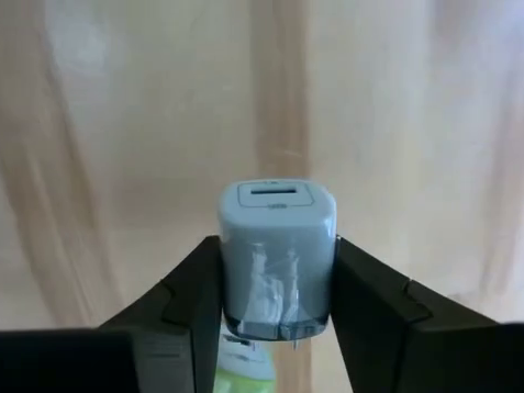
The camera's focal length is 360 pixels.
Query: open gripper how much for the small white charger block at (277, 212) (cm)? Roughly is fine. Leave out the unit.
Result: 3
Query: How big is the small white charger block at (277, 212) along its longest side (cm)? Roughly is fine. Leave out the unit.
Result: 4
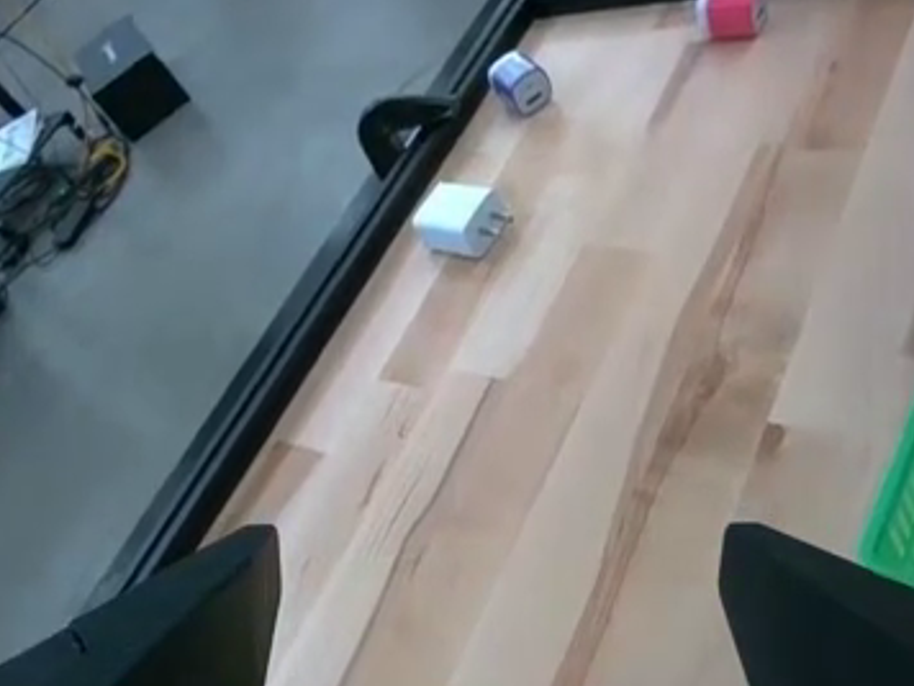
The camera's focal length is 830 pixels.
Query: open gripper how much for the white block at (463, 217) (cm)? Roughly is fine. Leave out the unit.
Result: 5
